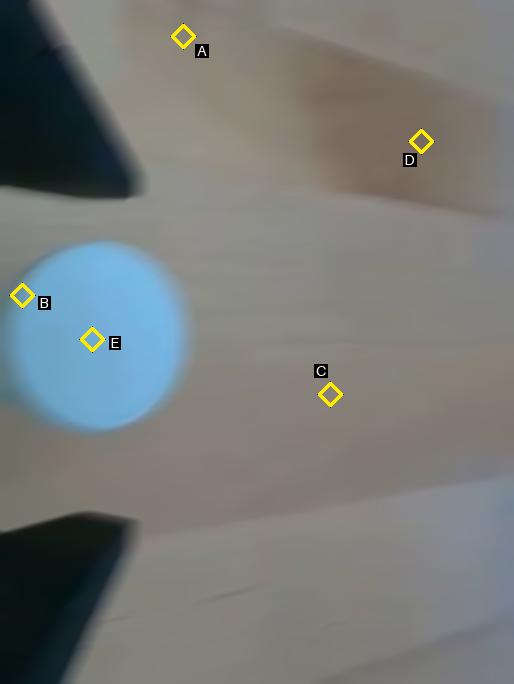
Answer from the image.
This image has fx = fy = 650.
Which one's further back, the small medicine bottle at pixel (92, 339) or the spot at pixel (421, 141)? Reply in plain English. The spot at pixel (421, 141), I'd say.
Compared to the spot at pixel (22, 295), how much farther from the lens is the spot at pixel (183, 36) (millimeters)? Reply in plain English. The spot at pixel (183, 36) sits 86 mm further back.
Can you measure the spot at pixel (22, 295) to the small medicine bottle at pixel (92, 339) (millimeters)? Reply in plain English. It's about 11 mm.
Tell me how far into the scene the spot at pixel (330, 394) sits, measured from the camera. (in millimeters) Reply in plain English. It's about 194 mm away.
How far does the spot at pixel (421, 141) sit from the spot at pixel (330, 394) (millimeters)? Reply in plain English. Roughly 97 mm in a straight line.
